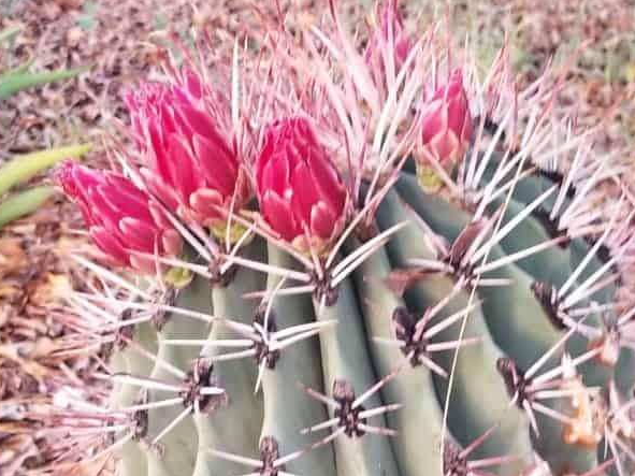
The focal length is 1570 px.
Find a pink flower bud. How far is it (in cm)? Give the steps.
Pixel: (187, 150)
Edge pixels: (154, 83), (221, 222)
Span in pixels = sqrt((221 - 154)**2 + (222 - 83)**2) = 154 px
True span ~ 6.2 cm
Distance from the camera = focal length * true span / span in pixels = 1570 * 6.2 / 154 = 63.2 cm
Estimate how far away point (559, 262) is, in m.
0.654
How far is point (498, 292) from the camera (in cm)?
63.7
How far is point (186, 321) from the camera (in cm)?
63.8
